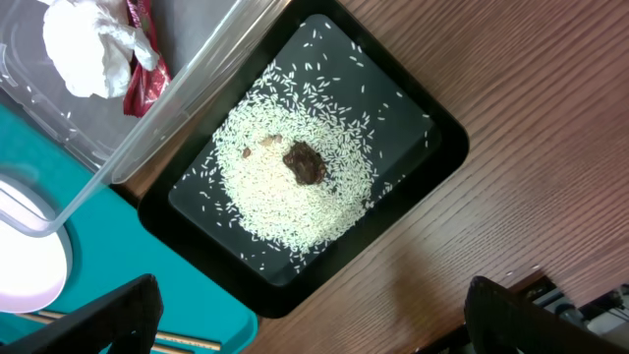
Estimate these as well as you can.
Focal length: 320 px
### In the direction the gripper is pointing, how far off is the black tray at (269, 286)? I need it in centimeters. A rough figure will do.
About 21 cm.

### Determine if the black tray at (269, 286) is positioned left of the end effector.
Yes.

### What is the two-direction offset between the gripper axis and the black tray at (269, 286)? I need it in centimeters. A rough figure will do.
Left 5 cm; down 20 cm.

